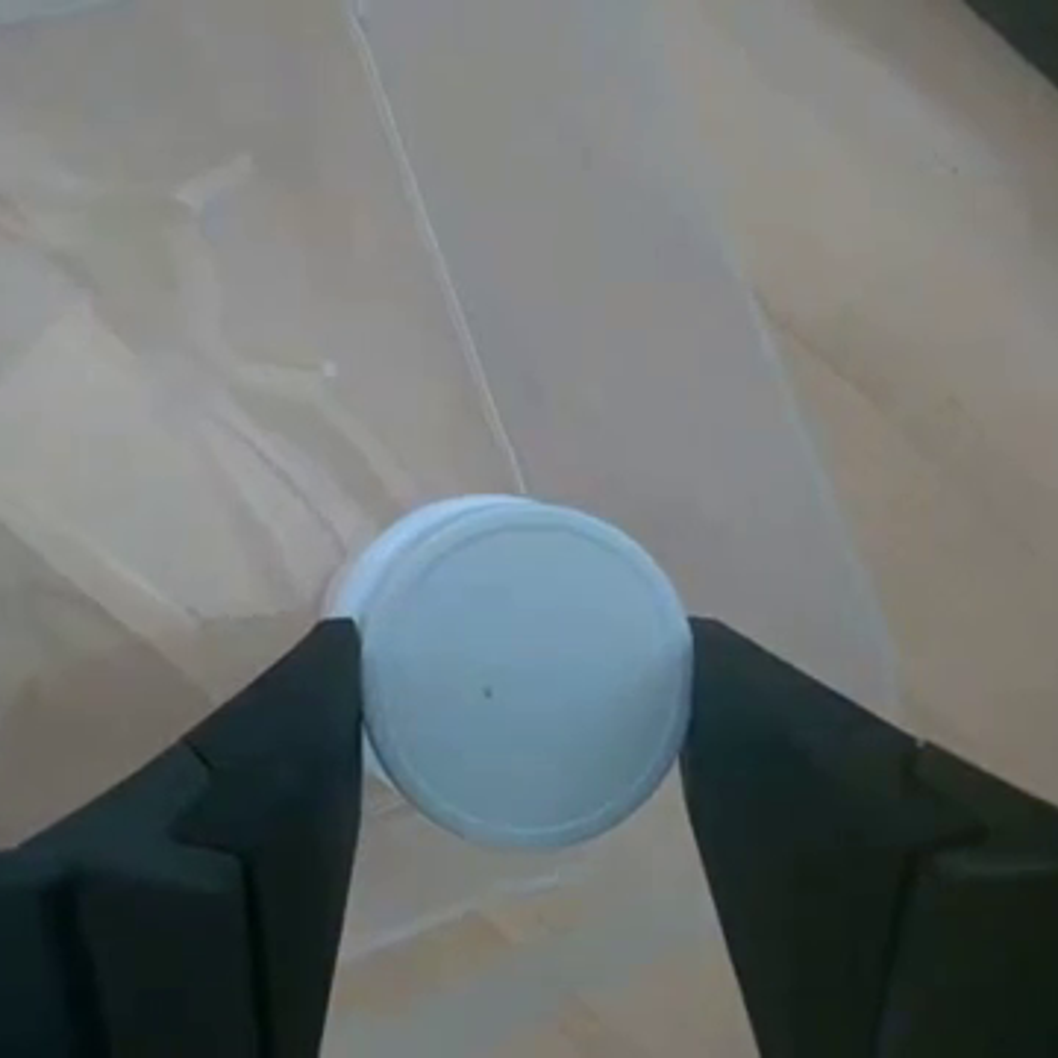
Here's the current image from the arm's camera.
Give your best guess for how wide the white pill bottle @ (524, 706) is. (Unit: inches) ~1.4 in
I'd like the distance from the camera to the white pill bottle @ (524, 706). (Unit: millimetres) ~95 mm
